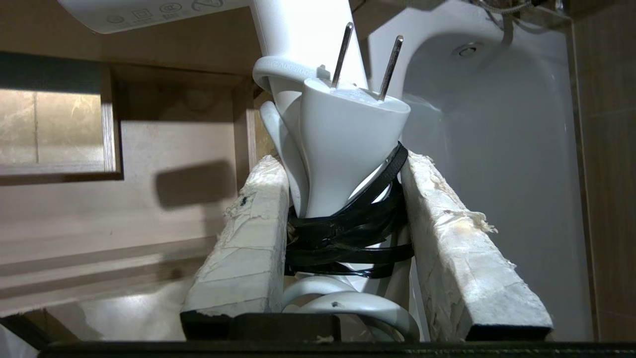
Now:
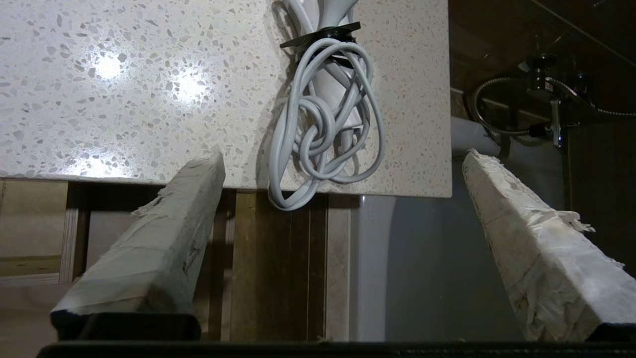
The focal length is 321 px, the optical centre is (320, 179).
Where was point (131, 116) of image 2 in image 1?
out of view
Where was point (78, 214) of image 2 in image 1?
[112, 110]
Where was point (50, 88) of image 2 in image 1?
out of view
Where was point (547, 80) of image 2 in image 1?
out of view
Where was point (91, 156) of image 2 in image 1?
out of view
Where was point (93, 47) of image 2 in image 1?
out of view
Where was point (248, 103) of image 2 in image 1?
out of view
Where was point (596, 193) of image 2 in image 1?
[604, 79]
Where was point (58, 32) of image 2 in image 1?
out of view
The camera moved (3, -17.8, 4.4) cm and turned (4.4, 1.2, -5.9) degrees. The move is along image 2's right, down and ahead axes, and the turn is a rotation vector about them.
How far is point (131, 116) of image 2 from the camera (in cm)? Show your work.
In image 1: out of view, so can't triangulate
Depth ≈ 17.6 cm
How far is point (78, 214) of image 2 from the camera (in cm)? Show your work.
In image 1: (112, 110)
Lens distortion: small
With the camera's turn undone = (112, 110) rotated by (-4.4, -1.2, 5.9) degrees = (113, 113)
Disparity in y = 113 - 214 = -101 px
Pixels from centre = 113 - 179 = -66 px
Depth = (focal length * move down - pixels from centre * move ahead) / disparity = (321 * (-17.8) - (-66) * 4.4) / (-101) = (-5713.8 - (-290.4)) / (-101) = -5423.4 / (-101) = 53.7 cm
